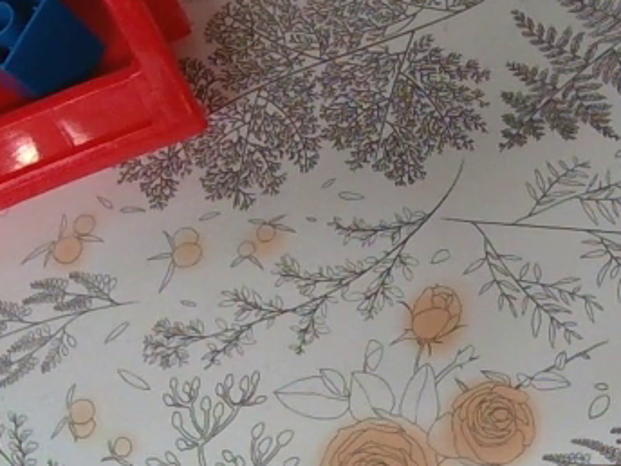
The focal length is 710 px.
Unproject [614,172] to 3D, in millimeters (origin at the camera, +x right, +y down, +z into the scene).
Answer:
(104, -21, 232)

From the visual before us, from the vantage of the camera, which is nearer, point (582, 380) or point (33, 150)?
point (582, 380)

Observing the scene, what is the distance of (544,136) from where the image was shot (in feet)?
0.791

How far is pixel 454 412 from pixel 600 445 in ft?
0.154

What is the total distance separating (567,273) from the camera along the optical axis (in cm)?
22.8

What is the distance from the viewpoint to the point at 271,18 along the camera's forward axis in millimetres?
279

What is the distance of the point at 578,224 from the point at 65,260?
187mm

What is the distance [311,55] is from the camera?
27.1 cm

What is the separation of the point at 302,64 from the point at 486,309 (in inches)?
4.57

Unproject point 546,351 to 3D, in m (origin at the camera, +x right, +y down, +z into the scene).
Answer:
(0.077, 0.039, 0.224)

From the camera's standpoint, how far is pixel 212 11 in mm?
286

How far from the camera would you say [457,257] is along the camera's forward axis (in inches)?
9.37

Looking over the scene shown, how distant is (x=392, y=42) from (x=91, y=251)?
13.8 cm

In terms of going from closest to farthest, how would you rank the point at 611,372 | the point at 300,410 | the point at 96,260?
the point at 611,372, the point at 300,410, the point at 96,260

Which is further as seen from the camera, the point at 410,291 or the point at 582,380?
the point at 410,291

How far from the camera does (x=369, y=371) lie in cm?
23.6

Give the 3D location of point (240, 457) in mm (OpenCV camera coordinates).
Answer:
(-23, 76, 240)

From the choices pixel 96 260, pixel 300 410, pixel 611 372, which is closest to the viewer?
pixel 611 372

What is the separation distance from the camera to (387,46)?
264 millimetres

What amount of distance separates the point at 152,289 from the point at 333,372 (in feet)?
0.242

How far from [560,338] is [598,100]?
0.085 m

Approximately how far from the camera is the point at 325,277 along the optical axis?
0.248 m

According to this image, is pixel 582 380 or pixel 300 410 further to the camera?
pixel 300 410
